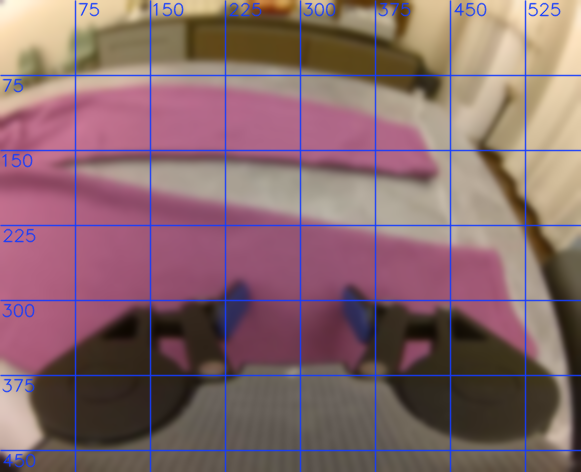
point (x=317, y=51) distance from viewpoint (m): 1.053
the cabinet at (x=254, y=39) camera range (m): 1.010
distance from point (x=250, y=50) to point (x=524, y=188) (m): 1.644
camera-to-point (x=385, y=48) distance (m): 1.050
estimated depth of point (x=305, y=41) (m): 1.019
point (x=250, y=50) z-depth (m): 1.041
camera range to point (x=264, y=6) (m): 1.088
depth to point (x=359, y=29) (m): 1.043
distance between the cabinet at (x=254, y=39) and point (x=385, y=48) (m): 0.640
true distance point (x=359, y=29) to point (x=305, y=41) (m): 0.309
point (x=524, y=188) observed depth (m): 1.136
